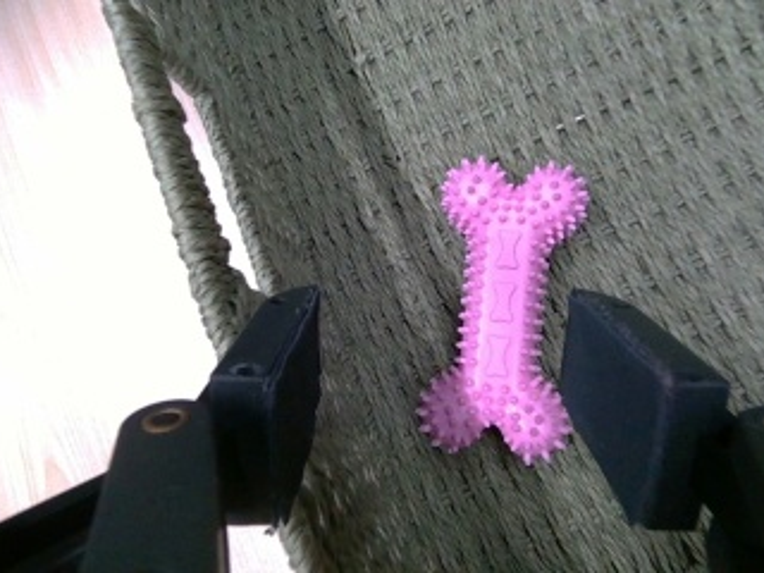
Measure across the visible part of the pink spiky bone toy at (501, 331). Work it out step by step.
Physical span ~ 9.3 cm
Edges: (494, 425), (512, 185)
Span in the image = sqrt((512 - 494)**2 + (425 - 185)**2) = 241 px
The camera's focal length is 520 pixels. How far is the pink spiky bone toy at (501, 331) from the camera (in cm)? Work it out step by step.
Depth = focal length * physical span / span in the image = 520 * 9.3 / 241 = 20.1 cm
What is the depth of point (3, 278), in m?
0.278
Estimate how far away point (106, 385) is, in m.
0.259
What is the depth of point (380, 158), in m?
0.244
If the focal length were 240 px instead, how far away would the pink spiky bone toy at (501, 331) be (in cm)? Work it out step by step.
Depth = focal length * physical span / span in the image = 240 * 9.3 / 241 = 9.3 cm
